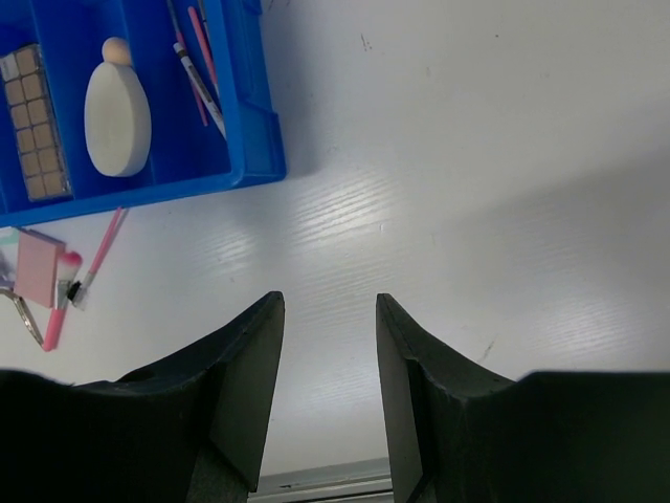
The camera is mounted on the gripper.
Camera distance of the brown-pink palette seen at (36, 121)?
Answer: 357 mm
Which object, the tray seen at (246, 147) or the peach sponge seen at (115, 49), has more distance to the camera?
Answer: the peach sponge
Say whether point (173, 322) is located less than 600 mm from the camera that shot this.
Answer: yes
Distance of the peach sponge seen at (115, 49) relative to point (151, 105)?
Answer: 63 mm
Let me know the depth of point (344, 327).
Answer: 358 mm
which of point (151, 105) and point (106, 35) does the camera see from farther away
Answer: point (106, 35)
